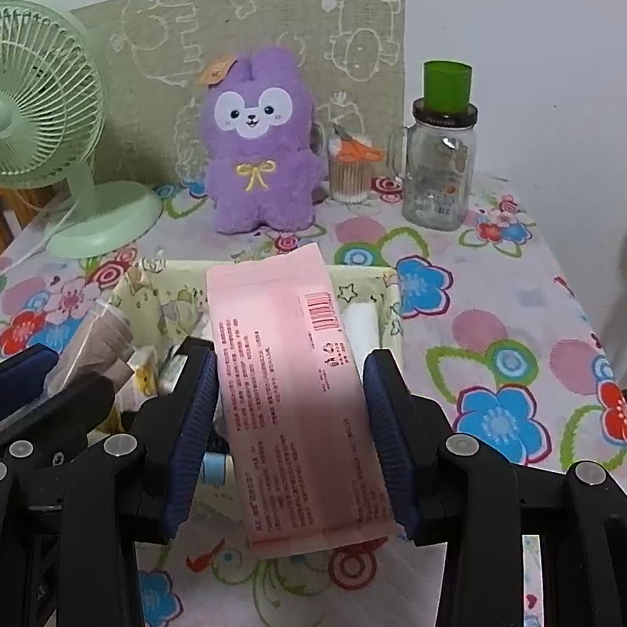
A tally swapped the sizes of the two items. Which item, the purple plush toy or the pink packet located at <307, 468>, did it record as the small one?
the purple plush toy
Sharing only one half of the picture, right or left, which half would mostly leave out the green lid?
left
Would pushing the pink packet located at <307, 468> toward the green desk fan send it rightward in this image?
no
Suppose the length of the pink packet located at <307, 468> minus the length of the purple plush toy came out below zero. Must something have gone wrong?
no
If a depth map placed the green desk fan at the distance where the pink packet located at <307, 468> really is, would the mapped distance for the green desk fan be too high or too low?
too low
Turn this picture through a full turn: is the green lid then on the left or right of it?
right
